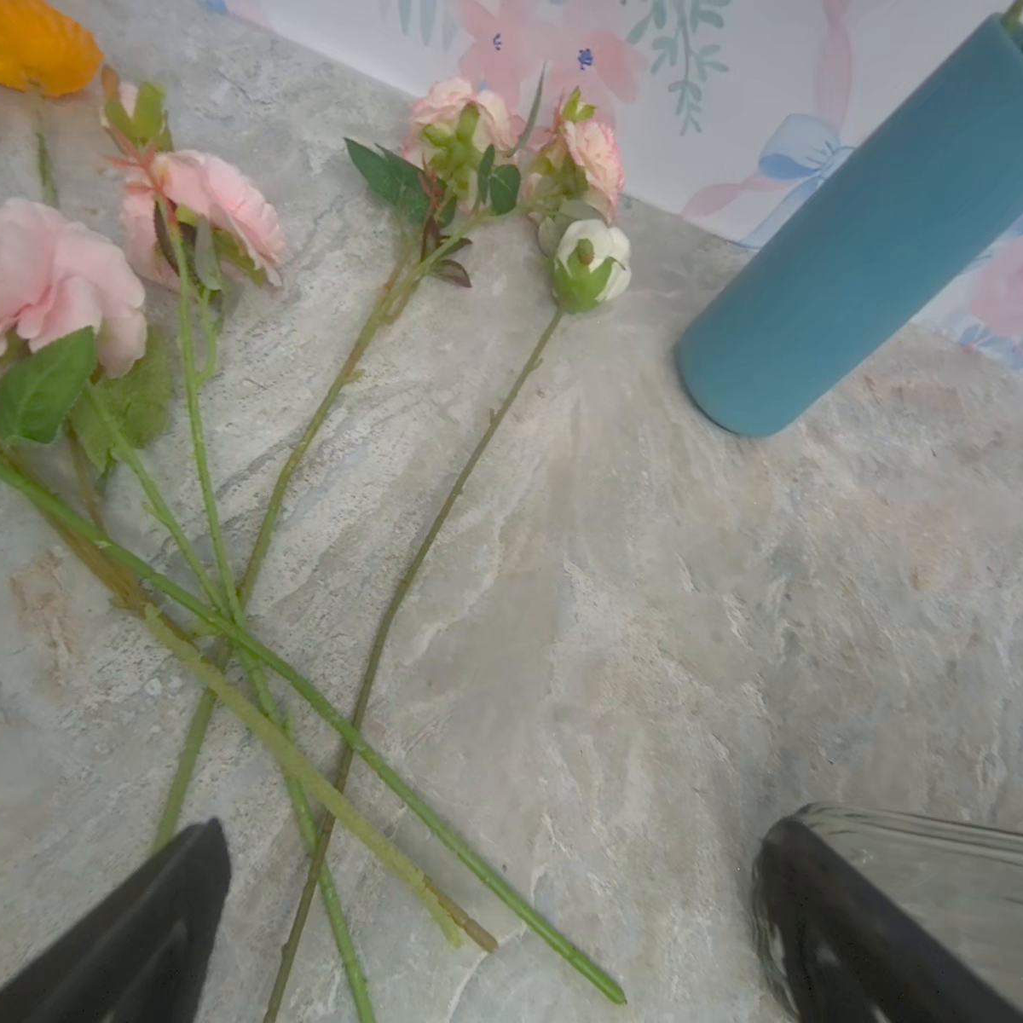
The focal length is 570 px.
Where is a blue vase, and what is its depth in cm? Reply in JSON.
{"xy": [988, 133], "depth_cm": 25.3}
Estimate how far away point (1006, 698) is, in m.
0.41
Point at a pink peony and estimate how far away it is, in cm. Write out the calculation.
Pixel: (27, 274)
Endpoints: (24, 199), (36, 350)
Size in pixels = √((36 - 24)² + (350 - 199)²) = 151 px
True size ≈ 5.5 cm
Distance from the camera = focal length · true size / size in pixels = 570 · 5.5 / 151 = 20.8 cm
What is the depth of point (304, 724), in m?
0.24
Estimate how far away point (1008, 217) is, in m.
0.28
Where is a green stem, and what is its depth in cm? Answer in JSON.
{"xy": [402, 587], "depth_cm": 27.7}
